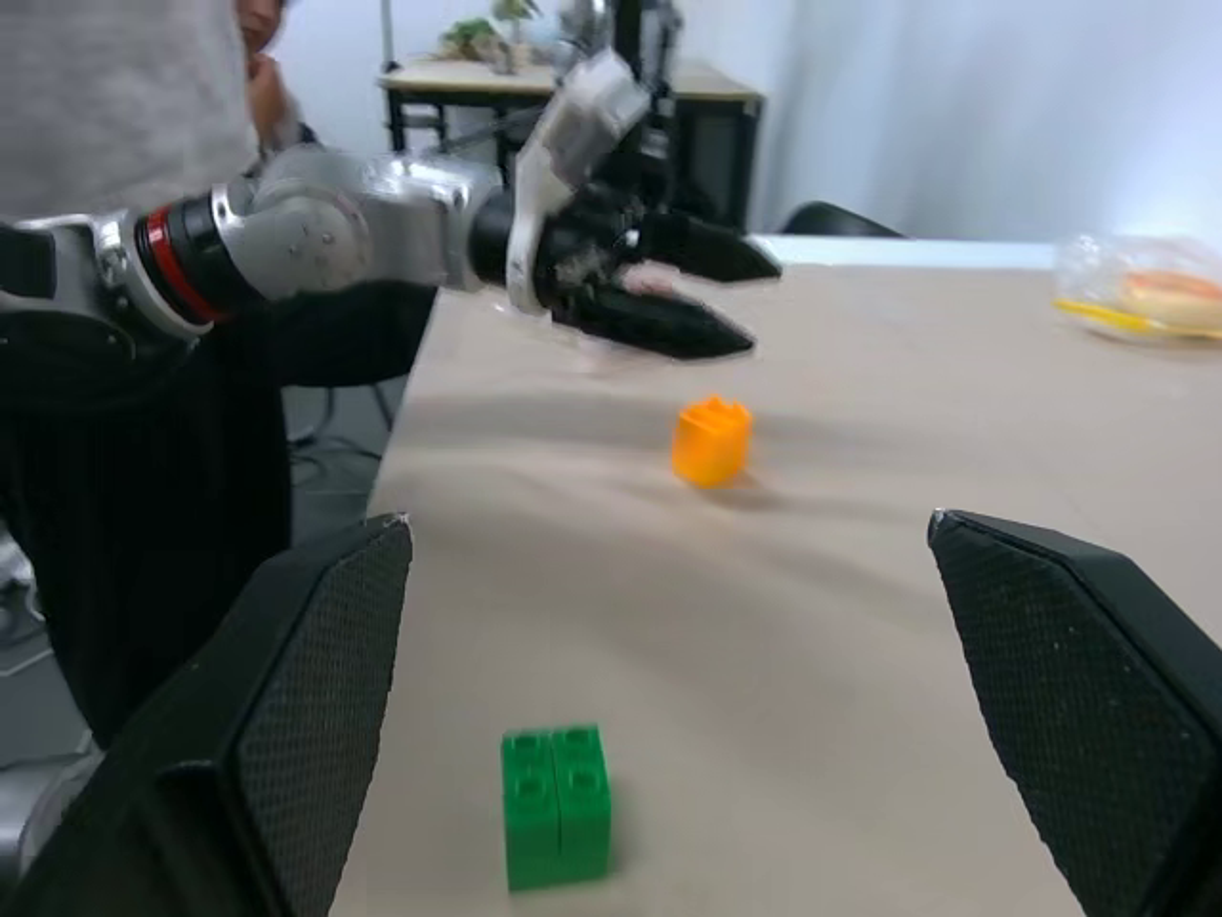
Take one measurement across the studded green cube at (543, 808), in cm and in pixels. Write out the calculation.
Actual size ≈ 2.9 cm
Opposite edges: (505, 811), (610, 805)
Apparent size = √((610 - 505)² + (811 - 805)²) = 105 px
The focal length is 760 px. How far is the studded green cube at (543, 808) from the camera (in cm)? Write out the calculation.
Depth = focal length × actual size / apparent size = 760 × 2.9 / 105 = 21.0 cm
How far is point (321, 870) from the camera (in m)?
0.069
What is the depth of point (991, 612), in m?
0.087
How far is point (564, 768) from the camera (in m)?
0.215
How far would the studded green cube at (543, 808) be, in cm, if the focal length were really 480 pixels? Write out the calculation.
Depth = focal length × actual size / apparent size = 480 × 2.9 / 105 = 13.3 cm
